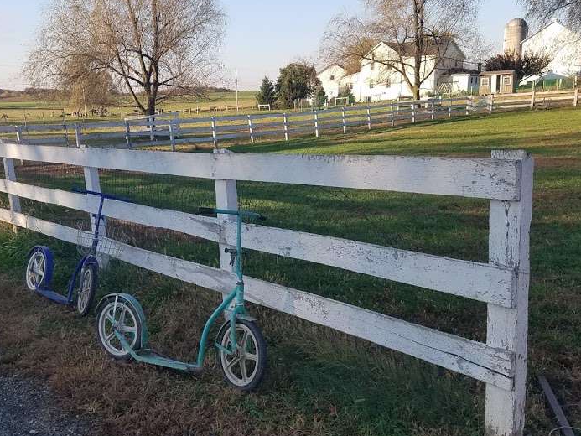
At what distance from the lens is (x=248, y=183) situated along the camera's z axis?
11.2 metres

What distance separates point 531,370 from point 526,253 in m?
1.27

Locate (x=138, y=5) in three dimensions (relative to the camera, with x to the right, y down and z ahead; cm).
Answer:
(-632, -886, 2458)

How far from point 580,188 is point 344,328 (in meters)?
7.47

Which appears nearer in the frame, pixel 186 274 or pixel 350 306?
pixel 350 306

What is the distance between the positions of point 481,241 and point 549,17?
23.2 meters

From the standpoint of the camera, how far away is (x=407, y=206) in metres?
8.24

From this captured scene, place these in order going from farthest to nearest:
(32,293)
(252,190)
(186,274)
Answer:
(252,190) → (32,293) → (186,274)

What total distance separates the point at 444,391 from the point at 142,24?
2444 centimetres

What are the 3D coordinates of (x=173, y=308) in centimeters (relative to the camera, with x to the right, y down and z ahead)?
(-87, 68, 443)

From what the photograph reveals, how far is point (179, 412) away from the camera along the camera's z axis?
10.3 ft

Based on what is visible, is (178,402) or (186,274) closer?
(178,402)

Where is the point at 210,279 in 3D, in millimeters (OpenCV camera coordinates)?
(-532, 406, 3924)

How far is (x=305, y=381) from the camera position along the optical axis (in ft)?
11.1

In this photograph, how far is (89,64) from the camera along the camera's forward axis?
24.4 meters

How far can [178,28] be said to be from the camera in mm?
25397

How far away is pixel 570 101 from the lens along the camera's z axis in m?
37.1

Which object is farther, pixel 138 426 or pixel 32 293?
pixel 32 293

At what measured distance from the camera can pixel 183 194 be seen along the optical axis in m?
9.47

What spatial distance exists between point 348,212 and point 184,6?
20.4 m

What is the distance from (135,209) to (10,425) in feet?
6.33

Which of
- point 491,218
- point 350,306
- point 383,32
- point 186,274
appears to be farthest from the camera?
point 383,32

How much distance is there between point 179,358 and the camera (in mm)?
3779
